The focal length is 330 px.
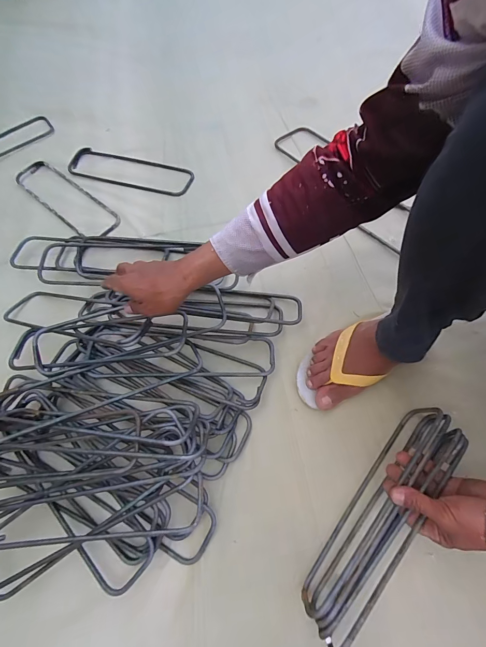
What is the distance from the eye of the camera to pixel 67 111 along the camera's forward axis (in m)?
0.861

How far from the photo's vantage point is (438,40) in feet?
0.701

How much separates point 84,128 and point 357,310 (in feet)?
2.673

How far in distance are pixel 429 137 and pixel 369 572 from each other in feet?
1.438

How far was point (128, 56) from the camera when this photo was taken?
1051 millimetres

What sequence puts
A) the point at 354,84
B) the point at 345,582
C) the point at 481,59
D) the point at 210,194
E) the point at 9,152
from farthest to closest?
the point at 354,84 → the point at 9,152 → the point at 210,194 → the point at 345,582 → the point at 481,59

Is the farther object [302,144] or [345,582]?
[302,144]

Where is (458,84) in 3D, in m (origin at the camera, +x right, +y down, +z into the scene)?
(0.143, -0.159, 0.218)

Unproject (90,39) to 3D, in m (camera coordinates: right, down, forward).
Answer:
(-0.486, -0.910, 1.048)

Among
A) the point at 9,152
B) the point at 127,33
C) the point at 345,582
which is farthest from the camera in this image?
the point at 127,33

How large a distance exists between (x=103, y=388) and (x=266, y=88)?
1182 millimetres

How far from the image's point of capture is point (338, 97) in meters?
1.272

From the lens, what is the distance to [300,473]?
49.2 centimetres

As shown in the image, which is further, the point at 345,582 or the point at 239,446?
the point at 239,446

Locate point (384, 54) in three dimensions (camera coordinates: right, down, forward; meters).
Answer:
(0.540, -1.031, 1.254)

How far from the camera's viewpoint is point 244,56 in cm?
111.7

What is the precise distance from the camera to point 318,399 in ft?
1.676

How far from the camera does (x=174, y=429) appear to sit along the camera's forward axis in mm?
456

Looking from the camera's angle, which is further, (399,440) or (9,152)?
(9,152)

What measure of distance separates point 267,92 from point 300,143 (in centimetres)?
56.5

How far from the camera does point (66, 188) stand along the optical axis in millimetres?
750

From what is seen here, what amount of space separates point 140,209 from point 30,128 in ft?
1.432

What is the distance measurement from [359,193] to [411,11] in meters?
1.435
